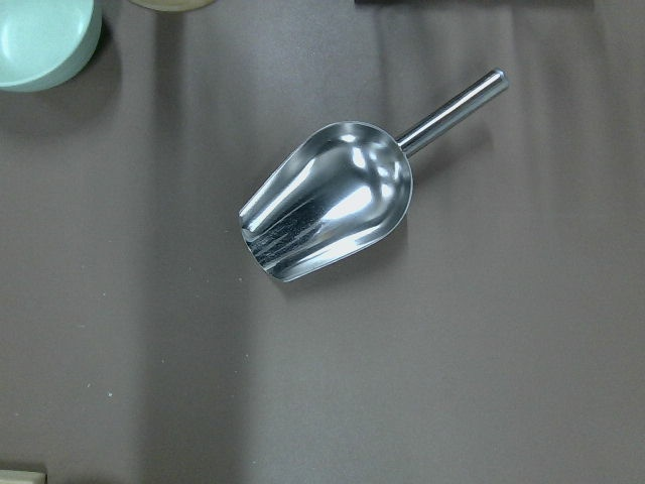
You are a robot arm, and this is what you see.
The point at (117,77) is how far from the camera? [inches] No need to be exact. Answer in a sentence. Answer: I'd say 16 inches.
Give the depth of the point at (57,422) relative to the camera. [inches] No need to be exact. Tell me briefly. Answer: Approximately 15 inches.
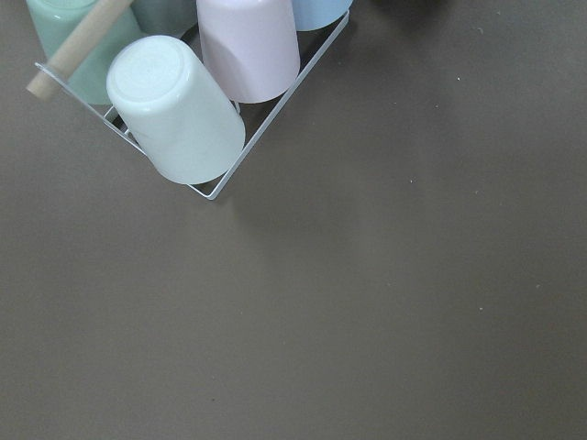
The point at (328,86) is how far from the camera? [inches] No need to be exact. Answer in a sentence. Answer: I'd say 16 inches.
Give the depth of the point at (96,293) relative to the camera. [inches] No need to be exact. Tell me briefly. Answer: Approximately 16 inches.
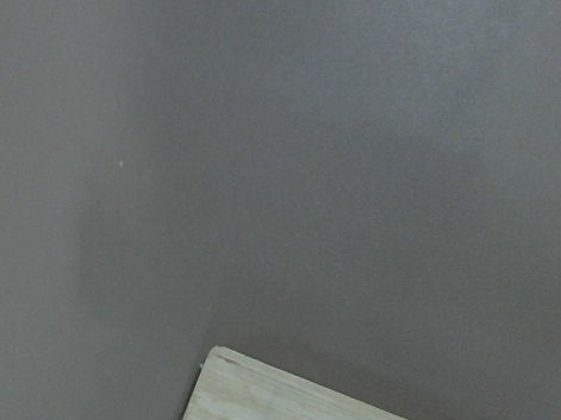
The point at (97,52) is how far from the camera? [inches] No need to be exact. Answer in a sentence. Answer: I'd say 10 inches.
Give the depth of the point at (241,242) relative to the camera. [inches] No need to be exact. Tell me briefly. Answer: Approximately 9 inches.
